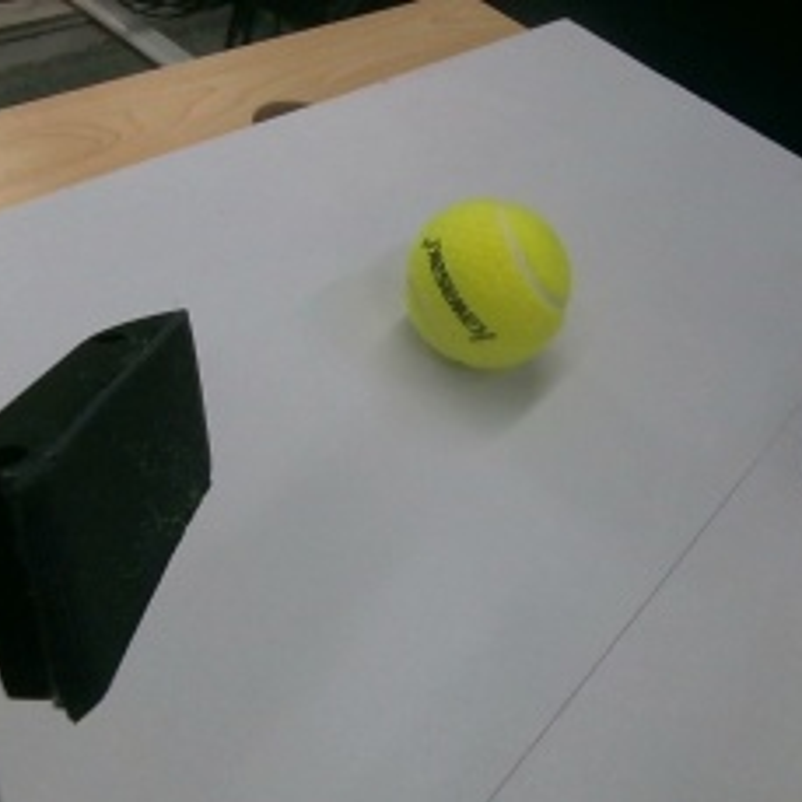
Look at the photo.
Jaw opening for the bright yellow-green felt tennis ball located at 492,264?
2.4 inches

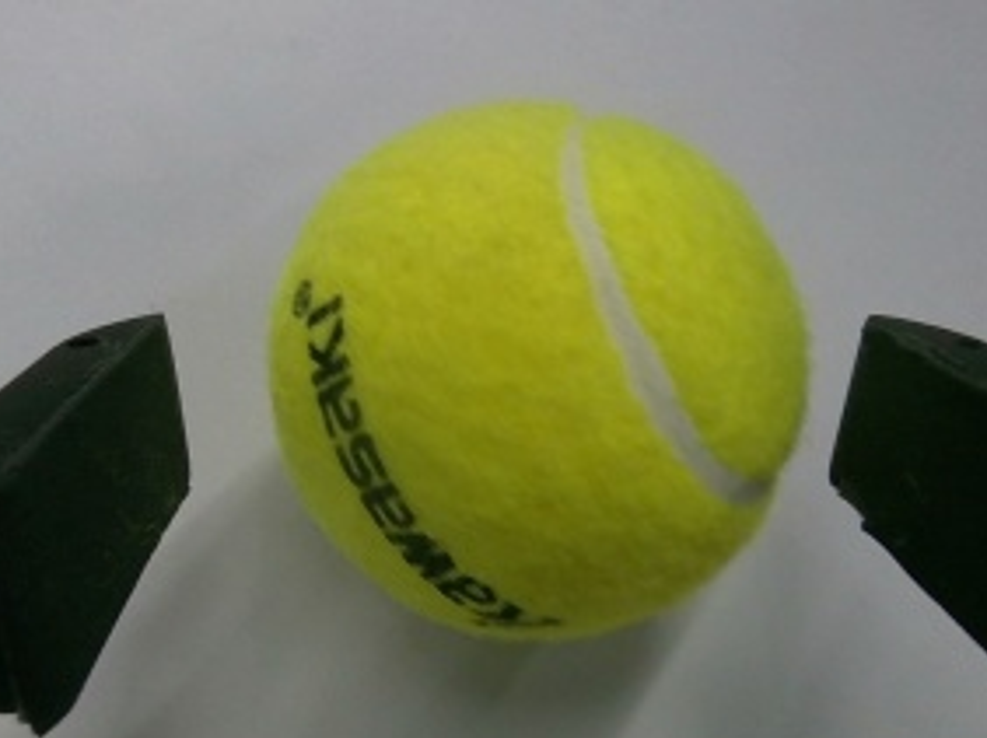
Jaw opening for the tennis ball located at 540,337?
2.3 inches

